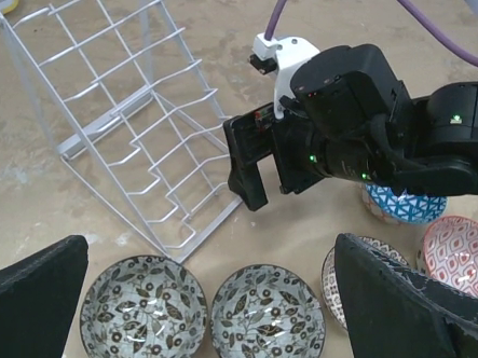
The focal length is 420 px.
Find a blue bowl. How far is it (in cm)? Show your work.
Position in the image: (406, 208)
Edges: (363, 200), (443, 214)
Apparent span = √((443 − 363)² + (214 − 200)²) = 81 px
Real span ≈ 9.7 cm
Depth = focal length × real span ÷ apparent span = 420 × 9.7 ÷ 81 = 50.3 cm
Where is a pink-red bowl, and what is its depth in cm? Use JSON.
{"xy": [461, 256], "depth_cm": 51.4}
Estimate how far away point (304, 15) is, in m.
0.74
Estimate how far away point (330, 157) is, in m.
0.37
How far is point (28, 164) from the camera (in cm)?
50.2
